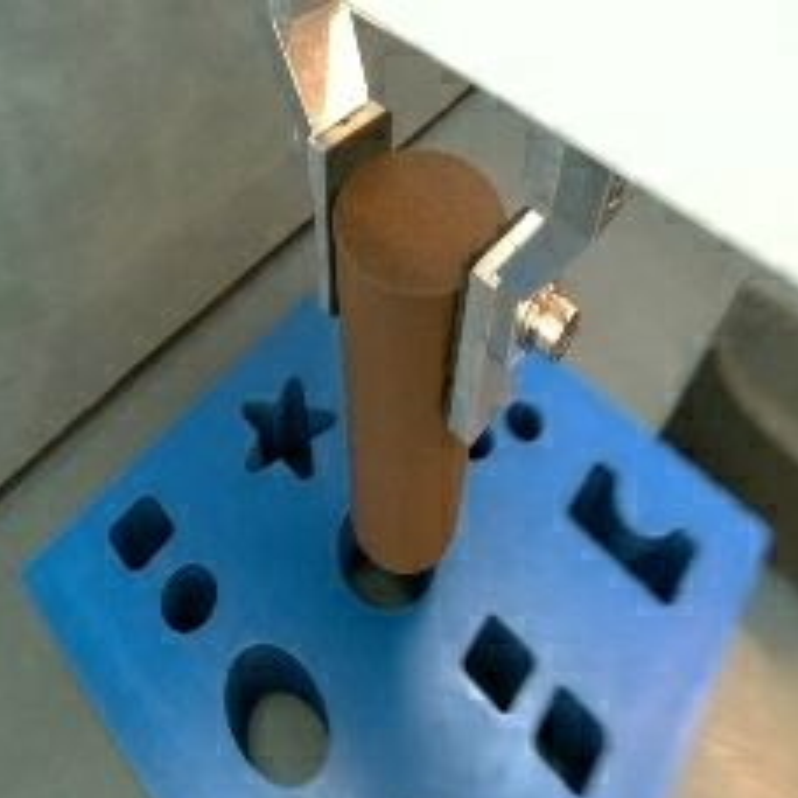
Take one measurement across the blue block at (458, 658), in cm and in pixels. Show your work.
Physical span ≈ 25.2 cm
Opposite edges: (84, 510), (683, 747)
Apparent span = √((683 − 84)² + (747 − 510)²) = 644 px
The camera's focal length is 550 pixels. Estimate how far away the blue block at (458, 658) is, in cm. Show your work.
Distance = focal length × physical span / apparent span = 550 × 25.2 / 644 = 21.5 cm
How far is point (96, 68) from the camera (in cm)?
30.3
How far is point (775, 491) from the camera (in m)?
0.267
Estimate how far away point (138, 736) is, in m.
0.199
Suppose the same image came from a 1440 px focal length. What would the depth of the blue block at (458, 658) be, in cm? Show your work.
Distance = focal length × physical span / apparent span = 1440 × 25.2 / 644 = 56.3 cm
